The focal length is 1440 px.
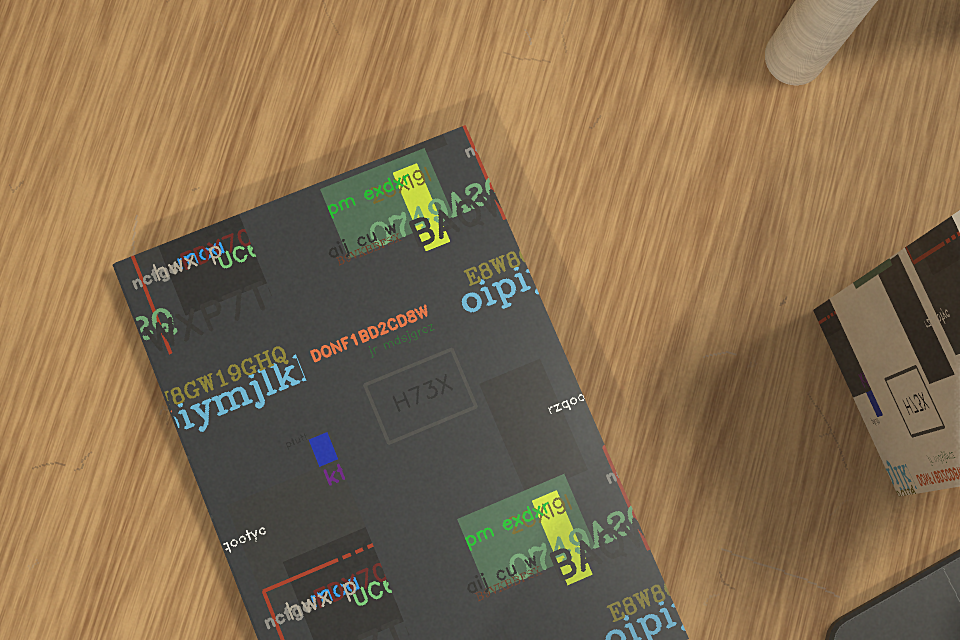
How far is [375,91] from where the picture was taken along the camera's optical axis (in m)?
0.575

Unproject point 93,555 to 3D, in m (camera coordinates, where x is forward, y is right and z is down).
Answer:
(0.539, -0.145, 0.088)

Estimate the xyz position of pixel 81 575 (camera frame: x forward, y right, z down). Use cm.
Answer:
(53.7, -14.9, 9.5)

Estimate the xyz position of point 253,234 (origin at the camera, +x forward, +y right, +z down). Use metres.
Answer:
(0.548, -0.086, -0.033)

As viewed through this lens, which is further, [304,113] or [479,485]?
[304,113]

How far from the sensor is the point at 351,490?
1.747 feet

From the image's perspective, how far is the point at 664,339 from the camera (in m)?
0.562

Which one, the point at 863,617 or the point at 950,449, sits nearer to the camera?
the point at 950,449

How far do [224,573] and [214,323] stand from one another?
0.094m

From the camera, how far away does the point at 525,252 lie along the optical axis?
1.855ft

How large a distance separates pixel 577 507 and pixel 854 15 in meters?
0.204

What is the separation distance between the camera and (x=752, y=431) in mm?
557

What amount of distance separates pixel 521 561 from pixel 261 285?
142mm

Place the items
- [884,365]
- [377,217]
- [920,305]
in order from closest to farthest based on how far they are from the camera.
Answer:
[920,305] < [884,365] < [377,217]

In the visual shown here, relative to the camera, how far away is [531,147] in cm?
57.3

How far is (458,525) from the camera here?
53.2 cm

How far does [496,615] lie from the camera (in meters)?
0.527

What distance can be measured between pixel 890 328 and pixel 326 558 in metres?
0.218

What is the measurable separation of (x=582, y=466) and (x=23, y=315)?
0.222 meters

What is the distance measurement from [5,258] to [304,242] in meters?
0.117

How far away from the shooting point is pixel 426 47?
0.579 metres

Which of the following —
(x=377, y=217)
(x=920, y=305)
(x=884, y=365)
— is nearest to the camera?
(x=920, y=305)
